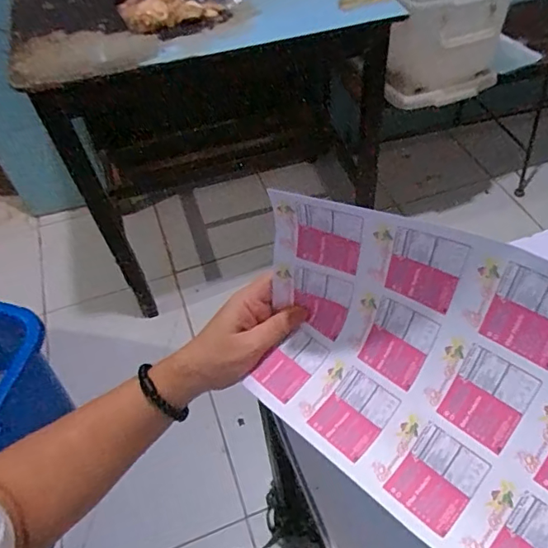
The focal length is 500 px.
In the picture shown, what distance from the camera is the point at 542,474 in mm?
299

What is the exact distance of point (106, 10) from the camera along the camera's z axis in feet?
3.737

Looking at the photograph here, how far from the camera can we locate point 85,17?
118.1 centimetres

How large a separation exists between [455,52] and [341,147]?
402mm

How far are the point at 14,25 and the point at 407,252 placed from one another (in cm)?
126.1

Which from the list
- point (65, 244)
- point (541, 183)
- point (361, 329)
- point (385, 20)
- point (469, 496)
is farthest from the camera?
point (65, 244)

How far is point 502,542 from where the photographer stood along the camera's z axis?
29.7 cm

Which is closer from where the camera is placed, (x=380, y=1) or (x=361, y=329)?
(x=361, y=329)

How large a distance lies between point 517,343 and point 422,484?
11.6 cm

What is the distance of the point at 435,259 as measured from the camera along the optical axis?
333 millimetres

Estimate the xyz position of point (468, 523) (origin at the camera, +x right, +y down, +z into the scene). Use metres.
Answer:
(0.126, 0.161, 0.309)

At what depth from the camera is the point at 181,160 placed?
149.4 centimetres

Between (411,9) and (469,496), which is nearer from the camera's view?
(469,496)

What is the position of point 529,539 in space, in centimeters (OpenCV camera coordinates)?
(15.8, 16.4, 29.3)

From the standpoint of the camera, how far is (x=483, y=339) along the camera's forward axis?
0.331 metres

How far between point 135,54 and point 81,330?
0.892 meters

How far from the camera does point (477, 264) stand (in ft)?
1.046

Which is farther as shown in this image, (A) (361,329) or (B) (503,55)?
(B) (503,55)

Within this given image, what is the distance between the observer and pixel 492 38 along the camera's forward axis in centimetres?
122.9

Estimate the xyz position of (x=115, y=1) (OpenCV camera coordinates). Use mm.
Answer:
(-333, -580, 1115)

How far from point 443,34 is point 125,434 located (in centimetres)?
114.4

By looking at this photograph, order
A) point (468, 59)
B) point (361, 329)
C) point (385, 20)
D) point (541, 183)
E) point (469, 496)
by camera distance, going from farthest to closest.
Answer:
point (541, 183), point (468, 59), point (385, 20), point (361, 329), point (469, 496)

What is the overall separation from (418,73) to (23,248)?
1585 millimetres
